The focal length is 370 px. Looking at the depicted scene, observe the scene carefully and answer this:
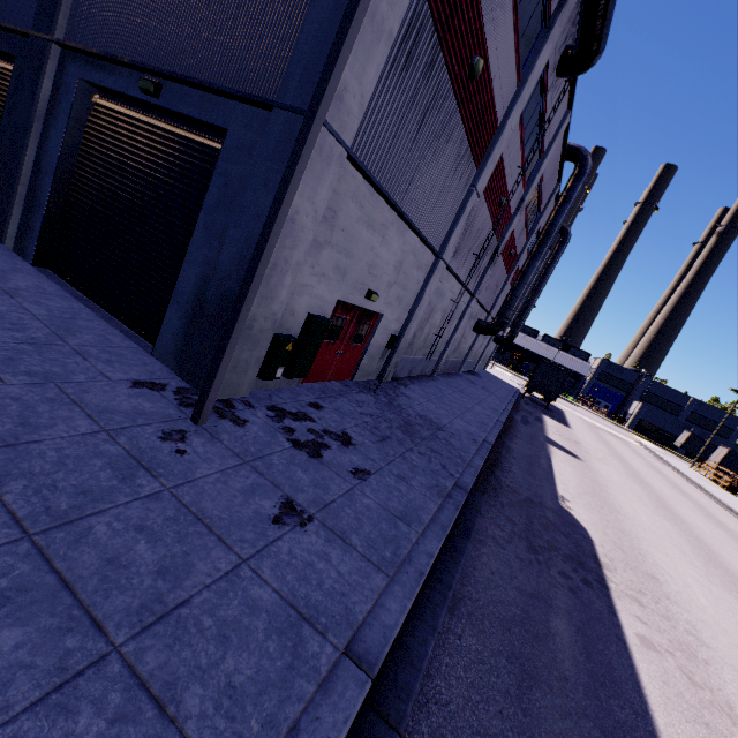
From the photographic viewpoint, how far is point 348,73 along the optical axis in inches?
221

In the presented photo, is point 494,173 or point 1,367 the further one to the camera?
point 494,173

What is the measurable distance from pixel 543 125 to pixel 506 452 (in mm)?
14380

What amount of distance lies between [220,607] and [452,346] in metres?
20.8

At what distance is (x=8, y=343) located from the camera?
5434 mm

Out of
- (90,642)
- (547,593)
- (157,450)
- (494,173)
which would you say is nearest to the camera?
(90,642)

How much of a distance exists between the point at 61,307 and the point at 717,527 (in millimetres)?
26901

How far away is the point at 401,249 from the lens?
10477mm

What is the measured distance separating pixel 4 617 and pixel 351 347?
9.09 meters

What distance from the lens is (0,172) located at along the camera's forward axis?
30.7 feet

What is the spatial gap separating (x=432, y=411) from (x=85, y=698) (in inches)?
457

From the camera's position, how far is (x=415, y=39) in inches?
268

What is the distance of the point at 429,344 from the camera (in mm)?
17906

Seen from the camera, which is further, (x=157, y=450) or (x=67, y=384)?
(x=67, y=384)

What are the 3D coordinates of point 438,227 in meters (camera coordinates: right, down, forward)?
(2.26, -4.58, 11.95)

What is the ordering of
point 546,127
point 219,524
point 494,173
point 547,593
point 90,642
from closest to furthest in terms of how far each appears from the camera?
point 90,642 < point 219,524 < point 547,593 < point 494,173 < point 546,127

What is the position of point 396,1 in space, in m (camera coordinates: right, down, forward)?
(0.42, -5.68, 5.71)

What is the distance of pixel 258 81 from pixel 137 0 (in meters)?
4.03

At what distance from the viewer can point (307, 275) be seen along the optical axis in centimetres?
746

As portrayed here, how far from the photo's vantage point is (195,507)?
407cm

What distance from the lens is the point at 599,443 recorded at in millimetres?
28375

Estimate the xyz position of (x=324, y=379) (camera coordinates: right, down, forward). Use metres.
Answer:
(-1.28, 0.31, 10.60)

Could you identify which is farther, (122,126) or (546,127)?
(546,127)
